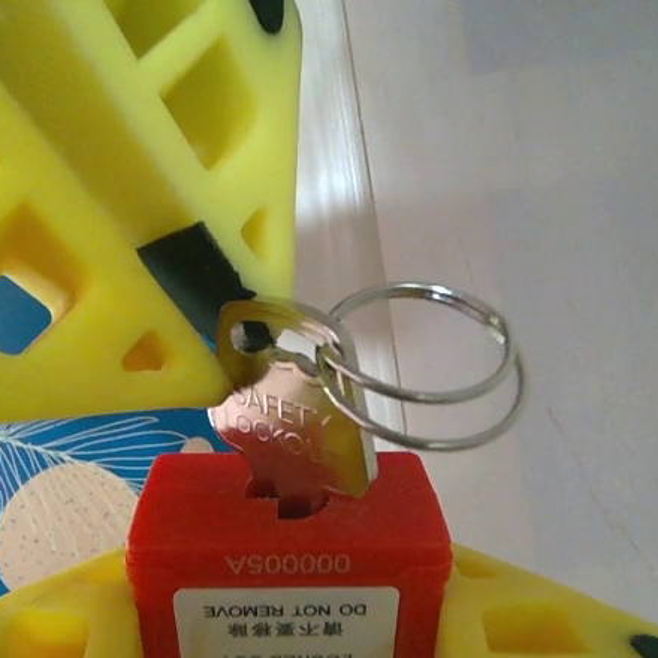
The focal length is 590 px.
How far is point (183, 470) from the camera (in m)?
0.08
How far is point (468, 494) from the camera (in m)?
0.43
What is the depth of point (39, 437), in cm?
60.8
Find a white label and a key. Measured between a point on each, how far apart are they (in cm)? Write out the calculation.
White label: at (266, 651), depth ≈ 6.9 cm
Key: at (305, 452), depth ≈ 7.1 cm
Difference in the image plane ≈ 2.4 cm
Depth difference = 7.1 − 6.9 = 0.2 cm
Distance = √(difference in the image plane² + depth difference²) = √(2.4² + 0.2²) = 2.4 cm
